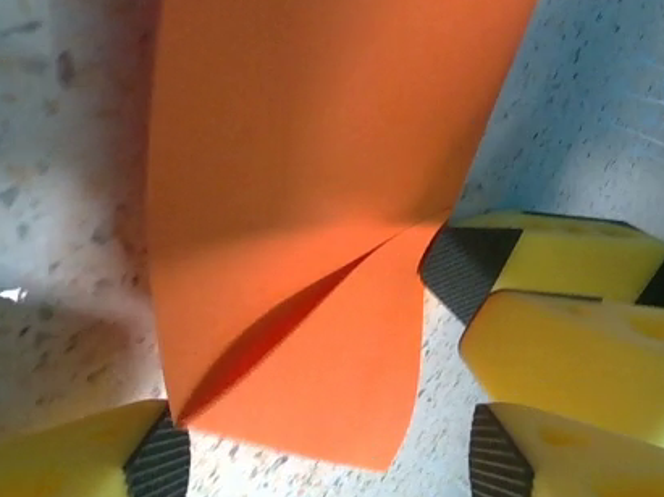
How far is the spot at pixel 159,300 from me, looking through this camera (millimetres)? No need to be exact. Say it as you would aloud.
Answer:
Ninety-one millimetres
Looking at this photo, what's the depth of the spot at pixel 624,296 (millimetres)? No need to be exact. Say it as you would aloud.
Answer:
One hundred sixty-five millimetres
depth of the spot at pixel 322,37
Report lengths in millimetres. No need to be exact. Say it as you would aloud.
Answer:
Eighty-eight millimetres
Check which of the spot at pixel 23,54 and the spot at pixel 616,187 is farther from the camera.
Answer:
The spot at pixel 616,187
farther from camera: the spot at pixel 559,304 than the spot at pixel 46,300? Yes or no?
Answer:
Yes
Estimate the true distance between the spot at pixel 46,300 and the spot at pixel 159,300. Report lengths in millimetres. No need to be exact. Say it as you would aloud.
Answer:
Eighteen millimetres
